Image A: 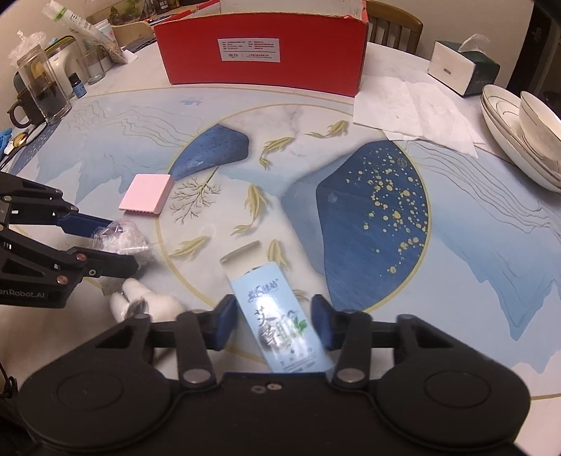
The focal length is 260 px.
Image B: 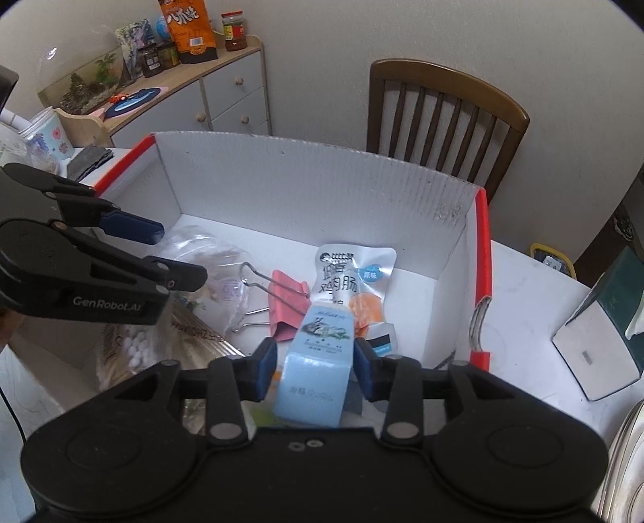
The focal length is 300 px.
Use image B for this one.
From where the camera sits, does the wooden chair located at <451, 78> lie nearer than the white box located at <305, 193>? no
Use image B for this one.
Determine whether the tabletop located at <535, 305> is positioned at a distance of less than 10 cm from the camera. no
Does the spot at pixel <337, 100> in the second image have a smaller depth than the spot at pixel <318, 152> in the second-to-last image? no
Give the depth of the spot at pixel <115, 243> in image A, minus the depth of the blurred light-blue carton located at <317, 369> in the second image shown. 4 cm
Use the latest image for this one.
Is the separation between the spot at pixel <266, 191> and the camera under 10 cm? no
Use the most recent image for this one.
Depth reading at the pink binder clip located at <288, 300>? 22 cm
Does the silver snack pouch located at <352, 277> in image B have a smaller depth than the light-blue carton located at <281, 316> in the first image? no
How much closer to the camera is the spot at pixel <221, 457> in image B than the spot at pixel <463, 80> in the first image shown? 24 cm
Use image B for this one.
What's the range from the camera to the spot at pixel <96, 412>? 5 cm
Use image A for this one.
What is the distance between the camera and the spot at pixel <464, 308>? 16 cm
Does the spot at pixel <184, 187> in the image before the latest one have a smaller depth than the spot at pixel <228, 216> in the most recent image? yes
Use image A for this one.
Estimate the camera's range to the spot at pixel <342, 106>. 28 cm
